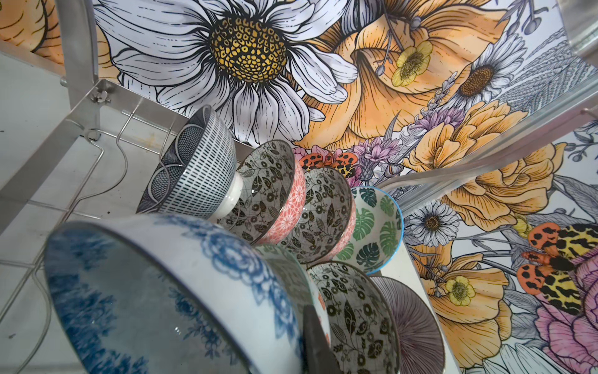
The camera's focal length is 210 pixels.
Quick one: the leaf-sprig bowl at column 268, row 191 or the dashed black-and-white bowl at column 200, row 175, which is farther out from the camera?
=> the leaf-sprig bowl
Out of the green-leaf bowl at column 372, row 230 and the fine-lined purple bowl at column 414, row 323, which one is the farther away?
=> the green-leaf bowl
how far away is point column 517, row 122 from the camera in this shot
A rough figure will do.
=> 46 cm
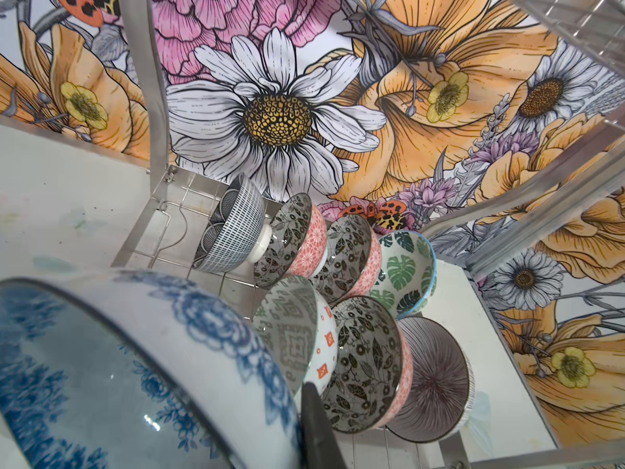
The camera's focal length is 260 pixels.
Out of point column 568, row 48 and point column 6, row 48, which one is the farther away?
=> point column 568, row 48
how far away is point column 19, row 107 from the camera in this shot
A rough figure will do.
=> 36 cm
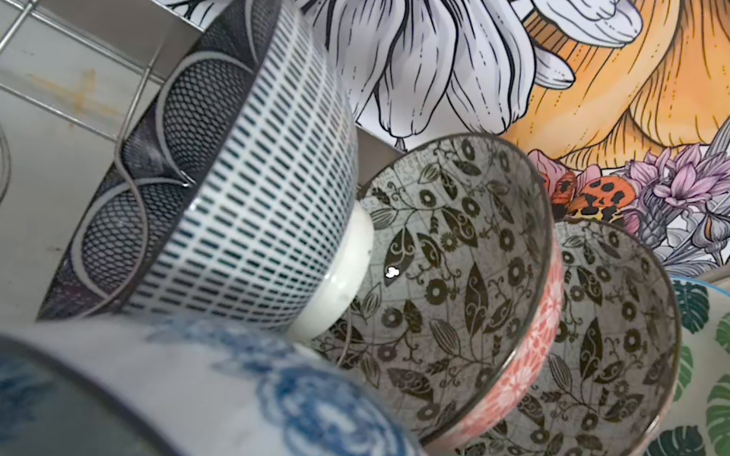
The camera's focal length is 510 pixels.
Out of the dashed bowl at column 265, row 177 and the green-leaf bowl at column 722, row 400, which one is the farther away?
=> the green-leaf bowl
how far away is point column 285, row 279 from the camera in this shot
A rough figure will do.
=> 12 cm
